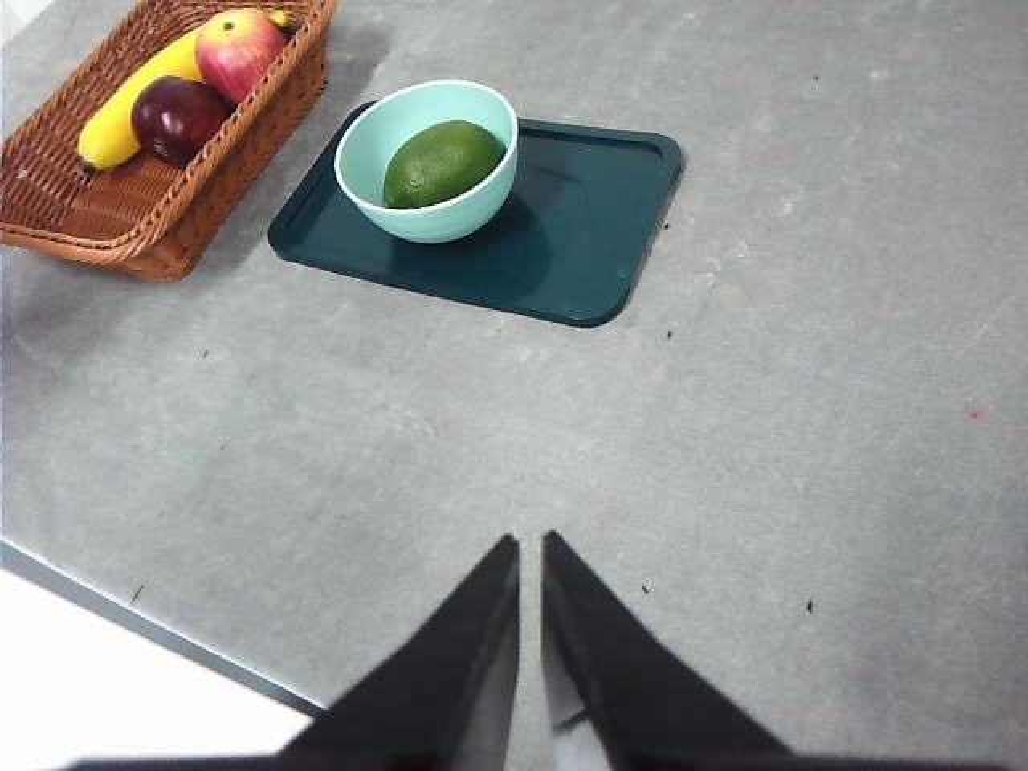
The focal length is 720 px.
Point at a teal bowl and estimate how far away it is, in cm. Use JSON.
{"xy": [423, 211], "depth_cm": 43.0}
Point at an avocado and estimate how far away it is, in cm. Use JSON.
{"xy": [442, 163], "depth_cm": 46.2}
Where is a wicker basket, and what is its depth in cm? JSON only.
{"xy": [113, 193], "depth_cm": 57.0}
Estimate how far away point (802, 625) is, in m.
0.328
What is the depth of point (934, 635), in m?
0.316
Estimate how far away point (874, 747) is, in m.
0.298
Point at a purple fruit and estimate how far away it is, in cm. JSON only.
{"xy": [174, 113], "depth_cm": 52.5}
